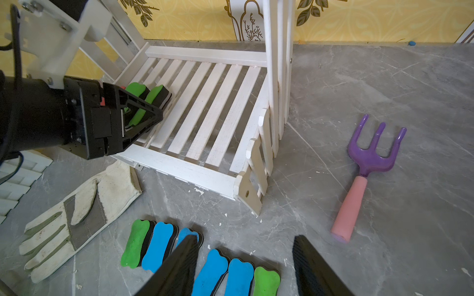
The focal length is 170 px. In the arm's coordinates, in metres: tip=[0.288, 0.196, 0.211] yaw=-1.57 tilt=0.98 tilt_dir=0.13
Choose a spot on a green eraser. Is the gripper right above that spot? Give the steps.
Green eraser: pixel (267, 279)
Where the gripper would land: (267, 246)
Gap right in the picture ~ -0.001 m
Gap up in the picture ~ -0.038 m
Picture right, in the arm's axes = (cos(yaw), sin(yaw)) = (cos(-1.57), sin(-1.57)) = (0.001, -1.000)
Picture up, in the arm's axes = (-sin(yaw), cos(yaw)) = (1.000, 0.001)
Move = gap right * picture right + gap up * picture up = -0.001 * (0.001, -1.000) + (-0.038) * (1.000, 0.001) = (-0.038, 0.001) m
Goal = tip + move = (0.288, 0.196) + (-0.038, 0.001) = (0.250, 0.197) m
Distance to move = sqrt((-0.038)**2 + 0.001**2) = 0.038 m
Lined up (within 0.02 m)? 0.038 >= 0.02, so no
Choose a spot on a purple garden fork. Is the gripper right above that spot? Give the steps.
Purple garden fork: pixel (371, 162)
Where the gripper would land: (267, 246)
Gap right in the picture ~ 0.187 m
Gap up in the picture ~ 0.121 m
Picture right, in the arm's axes = (cos(yaw), sin(yaw)) = (cos(-1.57), sin(-1.57)) = (0.001, -1.000)
Picture up, in the arm's axes = (-sin(yaw), cos(yaw)) = (1.000, 0.001)
Move = gap right * picture right + gap up * picture up = 0.187 * (0.001, -1.000) + 0.121 * (1.000, 0.001) = (0.121, -0.187) m
Goal = tip + move = (0.288, 0.196) + (0.121, -0.187) = (0.409, 0.009) m
Distance to move = sqrt(0.121**2 + (-0.187)**2) = 0.223 m
Lined up (within 0.02 m)? 0.223 >= 0.02, so no
